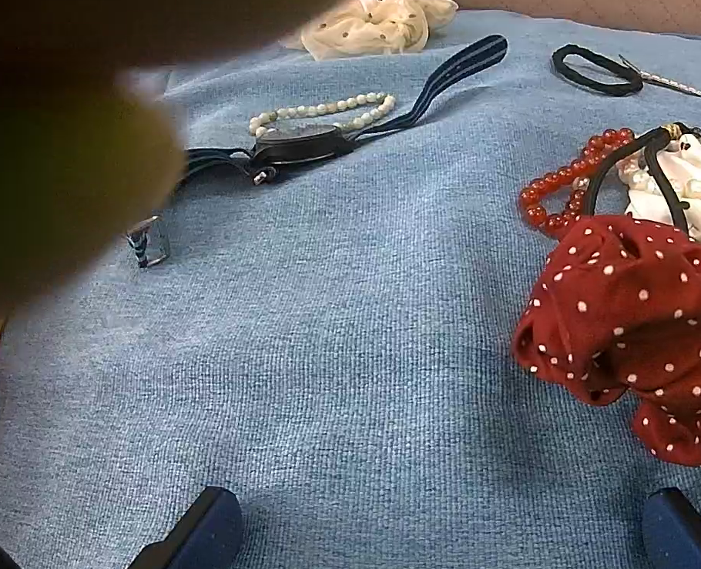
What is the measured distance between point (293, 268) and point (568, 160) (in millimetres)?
118

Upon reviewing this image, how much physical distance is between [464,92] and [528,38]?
12.6 cm

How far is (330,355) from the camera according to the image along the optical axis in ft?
0.42

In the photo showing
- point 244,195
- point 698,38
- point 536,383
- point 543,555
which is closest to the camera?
point 543,555

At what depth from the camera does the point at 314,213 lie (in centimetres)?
17.7

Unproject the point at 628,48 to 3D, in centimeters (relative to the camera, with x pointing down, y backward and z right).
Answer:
(-19.8, -29.3, 20.4)

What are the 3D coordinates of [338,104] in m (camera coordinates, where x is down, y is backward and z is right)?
(-0.097, -0.244, -0.010)

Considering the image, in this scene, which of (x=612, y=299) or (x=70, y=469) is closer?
(x=612, y=299)

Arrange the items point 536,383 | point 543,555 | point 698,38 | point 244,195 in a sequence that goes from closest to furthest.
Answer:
point 543,555
point 536,383
point 244,195
point 698,38

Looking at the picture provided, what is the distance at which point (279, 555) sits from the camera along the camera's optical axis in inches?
3.64

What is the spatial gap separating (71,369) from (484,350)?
5.50 inches

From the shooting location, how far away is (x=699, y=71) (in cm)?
25.8

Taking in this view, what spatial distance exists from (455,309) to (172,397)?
8.6cm

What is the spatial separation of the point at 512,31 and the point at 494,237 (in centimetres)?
26.6

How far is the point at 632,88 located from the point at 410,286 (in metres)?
0.20

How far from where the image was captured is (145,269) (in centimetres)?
17.6

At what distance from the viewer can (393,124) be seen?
0.21 metres

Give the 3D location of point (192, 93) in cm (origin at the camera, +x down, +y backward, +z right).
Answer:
(-13.1, -29.3, -11.1)

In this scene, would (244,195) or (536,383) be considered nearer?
(536,383)

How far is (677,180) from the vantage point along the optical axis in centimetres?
14.4

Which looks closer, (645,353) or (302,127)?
(645,353)

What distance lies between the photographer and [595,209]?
0.15 m

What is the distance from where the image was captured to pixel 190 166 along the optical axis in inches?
7.62
